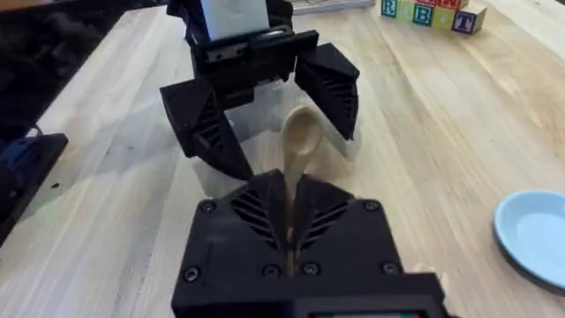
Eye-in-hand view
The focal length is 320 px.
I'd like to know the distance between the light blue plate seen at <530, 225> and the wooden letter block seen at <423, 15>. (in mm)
Approximately 360 millimetres.
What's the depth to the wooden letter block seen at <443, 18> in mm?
467 millimetres or so.
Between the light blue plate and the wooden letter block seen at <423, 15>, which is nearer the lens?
Closer: the light blue plate
